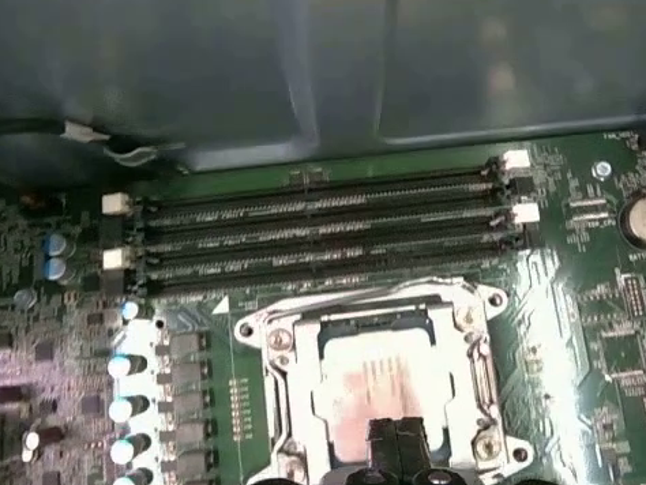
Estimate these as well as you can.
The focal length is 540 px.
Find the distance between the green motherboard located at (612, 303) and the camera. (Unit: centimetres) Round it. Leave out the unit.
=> 20
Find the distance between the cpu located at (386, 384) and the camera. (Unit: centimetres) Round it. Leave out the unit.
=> 19
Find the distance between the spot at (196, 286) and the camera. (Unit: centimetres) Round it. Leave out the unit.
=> 21
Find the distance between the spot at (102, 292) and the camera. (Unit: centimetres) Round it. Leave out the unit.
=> 21
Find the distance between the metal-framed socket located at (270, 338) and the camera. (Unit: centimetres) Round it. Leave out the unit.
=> 20
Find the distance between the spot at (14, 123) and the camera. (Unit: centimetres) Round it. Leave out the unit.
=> 16
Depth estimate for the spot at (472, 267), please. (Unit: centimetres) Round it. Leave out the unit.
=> 21
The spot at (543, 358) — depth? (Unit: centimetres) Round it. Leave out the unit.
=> 20
